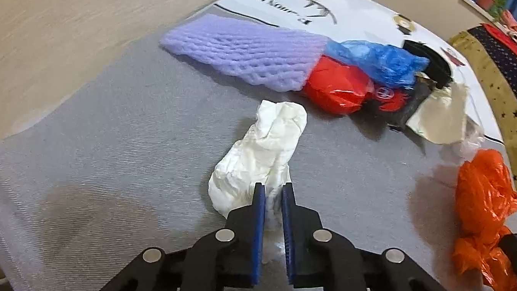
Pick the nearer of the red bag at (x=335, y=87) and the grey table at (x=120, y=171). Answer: The grey table
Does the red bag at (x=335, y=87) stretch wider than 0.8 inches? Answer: Yes
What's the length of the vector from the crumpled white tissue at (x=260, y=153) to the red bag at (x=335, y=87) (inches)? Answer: About 3.4 inches
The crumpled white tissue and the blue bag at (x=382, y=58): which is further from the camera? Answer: The blue bag
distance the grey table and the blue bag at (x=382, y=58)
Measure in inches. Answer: About 9.0 inches
